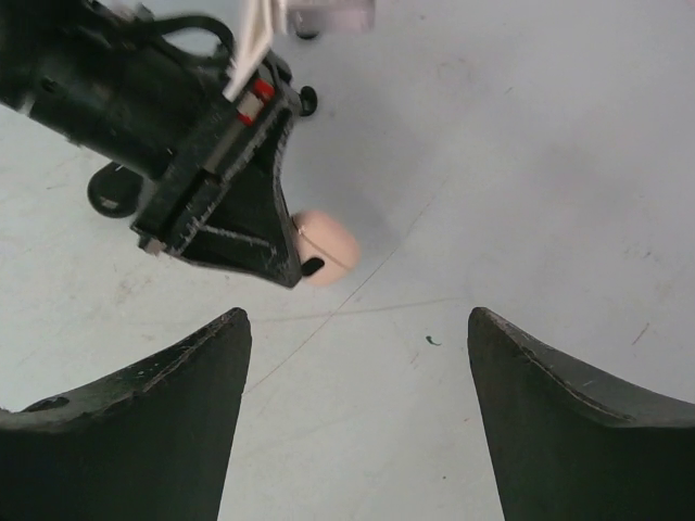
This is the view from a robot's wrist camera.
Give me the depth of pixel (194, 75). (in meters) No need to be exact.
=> 0.20 m
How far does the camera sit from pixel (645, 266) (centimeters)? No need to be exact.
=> 39 cm
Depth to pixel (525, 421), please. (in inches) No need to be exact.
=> 4 in
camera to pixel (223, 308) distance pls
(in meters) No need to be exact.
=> 0.35 m
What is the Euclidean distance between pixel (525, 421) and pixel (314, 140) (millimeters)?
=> 325 mm
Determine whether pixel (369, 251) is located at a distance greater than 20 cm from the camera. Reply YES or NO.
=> YES
